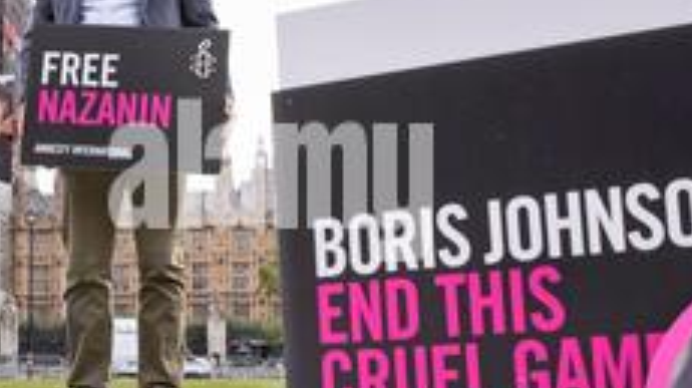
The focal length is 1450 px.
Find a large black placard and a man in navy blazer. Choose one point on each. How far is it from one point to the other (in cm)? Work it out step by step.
Large black placard: pixel (124, 97), depth: about 419.4 cm
Man in navy blazer: pixel (121, 1), depth: about 453.1 cm
Difference across the image: about 33.2 cm
Depth difference = 453.1 - 419.4 = 33.7 cm
Distance = sqrt(difference across the image^2 + depth difference^2) = sqrt(33.2^2 + 33.7^2) = 47.3 cm
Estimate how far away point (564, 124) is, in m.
2.704
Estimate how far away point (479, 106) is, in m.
2.758
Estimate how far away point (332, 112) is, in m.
2.852
